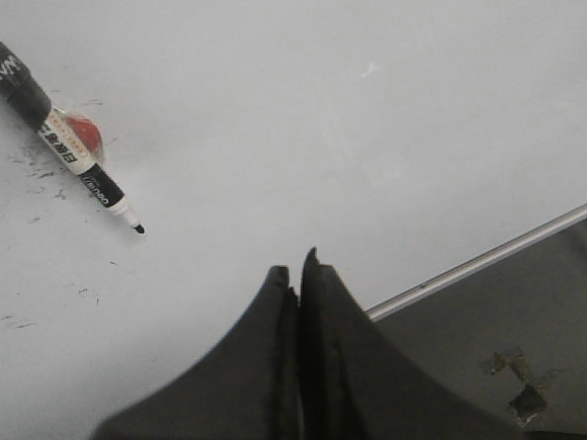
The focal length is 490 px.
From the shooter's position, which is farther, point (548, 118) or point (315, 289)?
point (548, 118)

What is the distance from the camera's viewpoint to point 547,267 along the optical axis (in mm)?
1208

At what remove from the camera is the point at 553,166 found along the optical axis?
1.521 ft

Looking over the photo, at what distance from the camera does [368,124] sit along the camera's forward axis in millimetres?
383

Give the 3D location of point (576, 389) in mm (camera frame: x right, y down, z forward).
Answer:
(610, 365, 1090)

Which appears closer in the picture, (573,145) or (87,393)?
(87,393)

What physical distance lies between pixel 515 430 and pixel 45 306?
369mm

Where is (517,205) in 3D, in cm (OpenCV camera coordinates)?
(21.5, -1.4, 47.5)

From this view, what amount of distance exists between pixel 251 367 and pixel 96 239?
30.8cm

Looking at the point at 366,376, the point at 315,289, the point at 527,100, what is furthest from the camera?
the point at 527,100

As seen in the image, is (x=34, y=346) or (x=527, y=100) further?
(x=527, y=100)

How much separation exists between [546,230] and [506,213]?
0.059 meters

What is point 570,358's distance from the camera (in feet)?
3.671

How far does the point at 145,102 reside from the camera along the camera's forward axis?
0.320 meters

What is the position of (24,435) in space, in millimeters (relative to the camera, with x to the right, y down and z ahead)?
(-216, 173, 419)

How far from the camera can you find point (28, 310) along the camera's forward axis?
0.364 meters

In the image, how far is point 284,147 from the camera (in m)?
0.368

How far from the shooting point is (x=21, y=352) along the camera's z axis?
1.243 feet

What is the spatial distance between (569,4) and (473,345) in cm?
91.2

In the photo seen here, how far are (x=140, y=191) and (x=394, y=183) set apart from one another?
0.205 m

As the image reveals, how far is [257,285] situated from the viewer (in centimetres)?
42.4

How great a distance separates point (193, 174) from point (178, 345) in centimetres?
15.5

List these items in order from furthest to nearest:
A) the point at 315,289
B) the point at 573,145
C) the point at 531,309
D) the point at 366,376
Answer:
1. the point at 531,309
2. the point at 573,145
3. the point at 315,289
4. the point at 366,376
